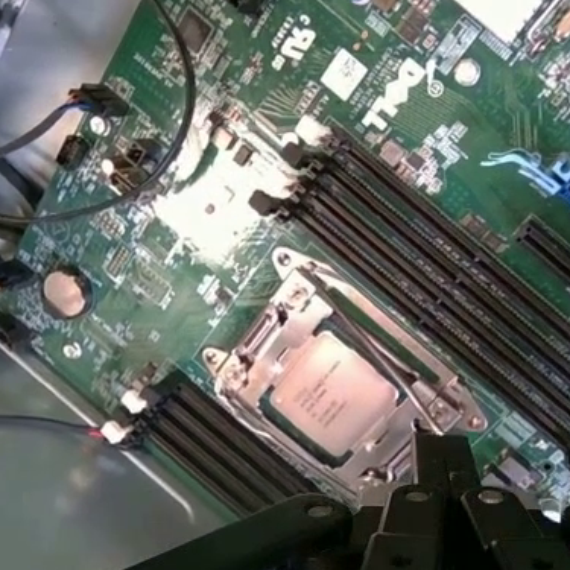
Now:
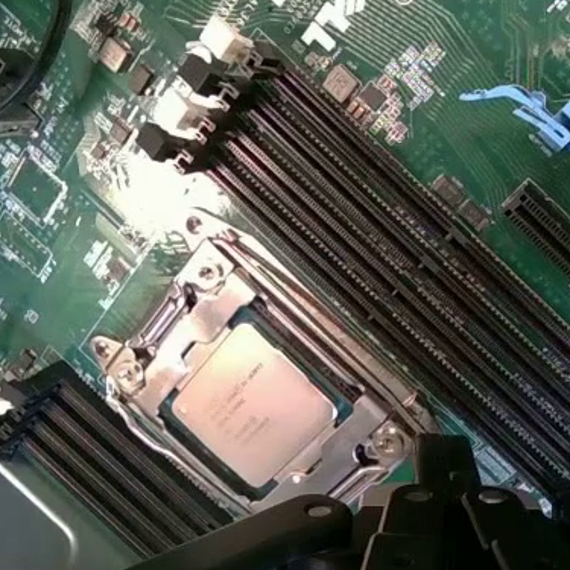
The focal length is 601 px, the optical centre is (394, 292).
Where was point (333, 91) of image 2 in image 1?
[387, 159]
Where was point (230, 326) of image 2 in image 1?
[314, 334]
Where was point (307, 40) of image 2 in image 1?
[366, 123]
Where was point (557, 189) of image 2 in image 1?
[552, 220]
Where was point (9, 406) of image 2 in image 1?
[145, 405]
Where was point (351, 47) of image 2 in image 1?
[399, 127]
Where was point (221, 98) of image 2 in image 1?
[309, 169]
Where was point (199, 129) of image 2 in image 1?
[294, 192]
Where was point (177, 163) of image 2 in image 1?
[276, 216]
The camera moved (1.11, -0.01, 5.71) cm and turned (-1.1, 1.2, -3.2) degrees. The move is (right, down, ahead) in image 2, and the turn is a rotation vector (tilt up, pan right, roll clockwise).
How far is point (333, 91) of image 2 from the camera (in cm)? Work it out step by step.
Same point in image 1: (387, 159)
Lens distortion: small
With the camera's turn undone = (387, 159) rotated by (1.1, -1.2, 3.2) degrees = (382, 146)
Disparity in y = 146 - 91 = 55 px
Pixels from centre = 146 - 292 = -146 px
Depth = (focal length × move down - pixels from centre × move ahead) / disparity = (601 × (-0.01) - (-146) × 5.71) / 55 = (-6.01 - (-833.66)) / 55 = 827.65 / 55 = 15.0 cm
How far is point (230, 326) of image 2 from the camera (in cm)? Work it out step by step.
Same point in image 1: (314, 334)
Lens distortion: small
With the camera's turn undone = (314, 334) rotated by (1.1, -1.2, 3.2) degrees = (299, 318)
Disparity in x = 299 - 230 = 69 px
Pixels from centre = 299 - 394 = -95 px
Depth = (focal length × move right - pixels from centre × move ahead) / disparity = (601 × 1.11 - (-95) × 5.71) / 69 = (667.11 - (-542.45)) / 69 = 1209.56 / 69 = 17.5 cm
